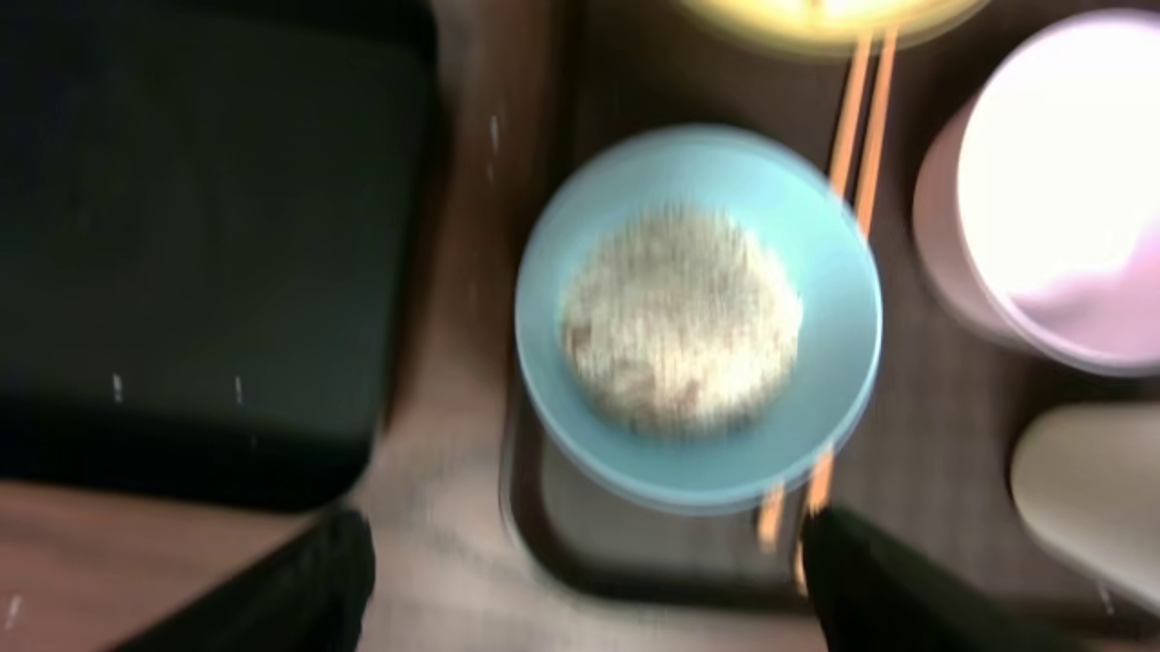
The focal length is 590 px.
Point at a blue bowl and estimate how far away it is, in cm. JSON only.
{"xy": [722, 169], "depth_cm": 23.2}
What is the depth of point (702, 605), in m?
0.235
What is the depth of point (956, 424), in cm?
24.3
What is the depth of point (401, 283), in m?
0.234
